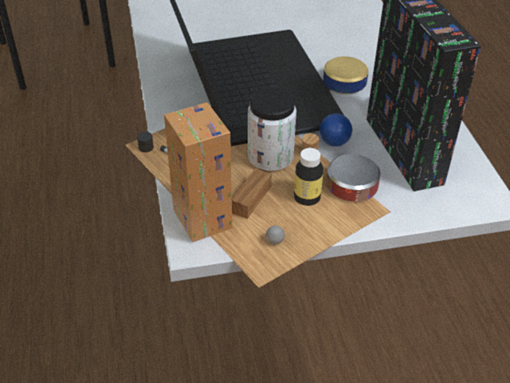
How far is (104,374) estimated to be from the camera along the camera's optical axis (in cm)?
195.2

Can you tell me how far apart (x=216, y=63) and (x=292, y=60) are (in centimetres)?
15.0

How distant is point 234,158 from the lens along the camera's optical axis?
1.217 m

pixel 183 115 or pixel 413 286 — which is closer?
pixel 183 115

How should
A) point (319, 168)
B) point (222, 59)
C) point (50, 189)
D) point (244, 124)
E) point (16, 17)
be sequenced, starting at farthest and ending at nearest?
1. point (16, 17)
2. point (50, 189)
3. point (222, 59)
4. point (244, 124)
5. point (319, 168)

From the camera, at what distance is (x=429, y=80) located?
3.395 feet

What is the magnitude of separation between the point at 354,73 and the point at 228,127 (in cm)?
27.3

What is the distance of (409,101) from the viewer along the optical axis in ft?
3.644

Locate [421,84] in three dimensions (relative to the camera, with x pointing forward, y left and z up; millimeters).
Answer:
(1064, -248, 159)

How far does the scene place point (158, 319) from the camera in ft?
6.848

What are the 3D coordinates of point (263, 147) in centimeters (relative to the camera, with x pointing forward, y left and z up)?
(115.4, -1.4, 7.2)

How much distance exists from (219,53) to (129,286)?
987 mm

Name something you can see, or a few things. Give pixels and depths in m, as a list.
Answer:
- ball [335, 130]: 1.203 m
- block [251, 193]: 1.111 m

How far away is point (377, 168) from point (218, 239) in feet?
0.927

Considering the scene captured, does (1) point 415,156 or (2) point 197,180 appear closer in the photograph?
(2) point 197,180

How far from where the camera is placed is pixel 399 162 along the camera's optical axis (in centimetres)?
119.2

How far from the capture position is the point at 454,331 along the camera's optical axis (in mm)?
2064

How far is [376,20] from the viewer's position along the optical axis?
155.6cm
